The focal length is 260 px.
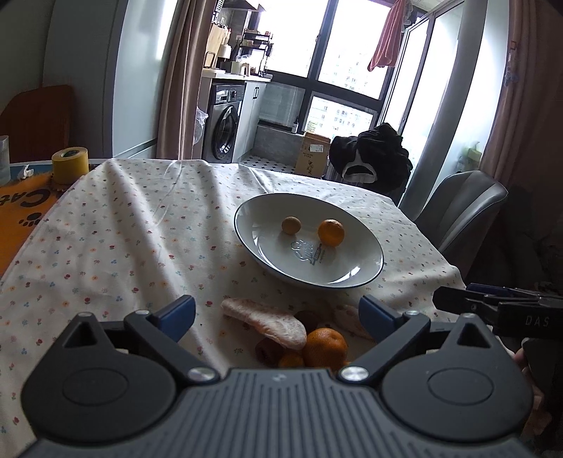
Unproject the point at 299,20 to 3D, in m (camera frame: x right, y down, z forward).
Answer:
(0.241, -2.352, 2.146)

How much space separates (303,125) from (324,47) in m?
0.953

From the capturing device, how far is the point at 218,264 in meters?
0.307

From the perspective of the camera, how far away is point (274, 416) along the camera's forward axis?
0.145ft

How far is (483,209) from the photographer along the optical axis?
31.17 inches

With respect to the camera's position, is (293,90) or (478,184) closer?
(478,184)

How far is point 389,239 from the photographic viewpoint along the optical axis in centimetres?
45.8

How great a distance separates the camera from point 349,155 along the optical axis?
127.1 centimetres

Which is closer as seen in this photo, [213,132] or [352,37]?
[213,132]

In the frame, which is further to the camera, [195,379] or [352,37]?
[352,37]

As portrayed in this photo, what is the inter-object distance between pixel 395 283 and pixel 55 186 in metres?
0.613

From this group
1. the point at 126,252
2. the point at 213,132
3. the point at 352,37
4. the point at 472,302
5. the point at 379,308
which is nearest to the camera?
the point at 379,308

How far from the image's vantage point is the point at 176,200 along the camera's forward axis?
1.330 feet

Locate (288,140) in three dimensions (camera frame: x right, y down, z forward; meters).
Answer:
(0.117, -1.040, 2.743)

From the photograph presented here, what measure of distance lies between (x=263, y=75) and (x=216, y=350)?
2.894 meters

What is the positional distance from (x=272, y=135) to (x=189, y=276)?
9.039 feet

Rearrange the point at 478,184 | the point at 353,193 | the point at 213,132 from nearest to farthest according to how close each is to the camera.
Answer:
the point at 353,193, the point at 478,184, the point at 213,132

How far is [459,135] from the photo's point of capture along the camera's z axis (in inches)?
42.55

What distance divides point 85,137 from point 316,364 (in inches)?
43.35

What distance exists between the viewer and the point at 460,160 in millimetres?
1155

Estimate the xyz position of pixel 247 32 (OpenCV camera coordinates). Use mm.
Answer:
(-332, -2203, 2211)

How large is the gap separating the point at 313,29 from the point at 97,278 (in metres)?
3.049

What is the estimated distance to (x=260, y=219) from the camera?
0.377 metres
